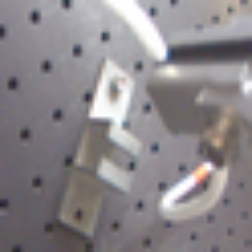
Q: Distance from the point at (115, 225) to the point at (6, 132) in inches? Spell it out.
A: Four inches
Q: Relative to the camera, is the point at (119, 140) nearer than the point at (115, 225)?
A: Yep
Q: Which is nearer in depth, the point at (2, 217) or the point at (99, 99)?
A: The point at (2, 217)
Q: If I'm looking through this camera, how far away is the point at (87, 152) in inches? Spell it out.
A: Eleven inches
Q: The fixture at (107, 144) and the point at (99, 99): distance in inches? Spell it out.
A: One inch
